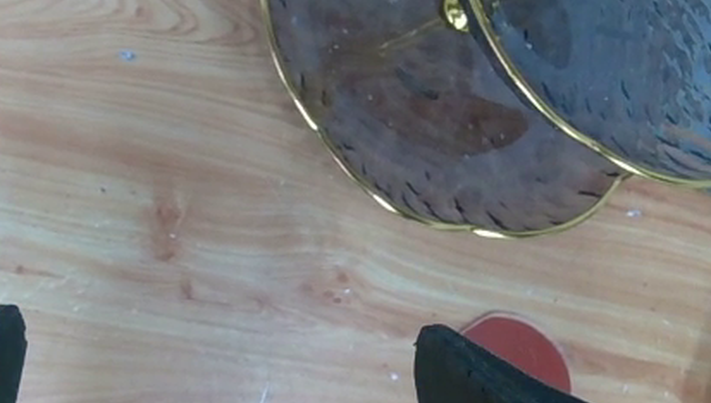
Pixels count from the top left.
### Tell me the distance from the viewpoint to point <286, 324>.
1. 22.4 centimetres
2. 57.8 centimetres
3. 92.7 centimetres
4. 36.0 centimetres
4

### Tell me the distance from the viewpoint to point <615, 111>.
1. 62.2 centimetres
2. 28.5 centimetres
2

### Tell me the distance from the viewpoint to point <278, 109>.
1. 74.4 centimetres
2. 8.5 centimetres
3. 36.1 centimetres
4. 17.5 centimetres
3

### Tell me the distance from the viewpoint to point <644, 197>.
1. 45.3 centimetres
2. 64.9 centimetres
1

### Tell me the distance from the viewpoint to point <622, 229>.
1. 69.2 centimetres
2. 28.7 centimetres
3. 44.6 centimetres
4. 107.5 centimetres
3

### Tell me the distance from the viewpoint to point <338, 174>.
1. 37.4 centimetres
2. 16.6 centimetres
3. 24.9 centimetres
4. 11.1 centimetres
1

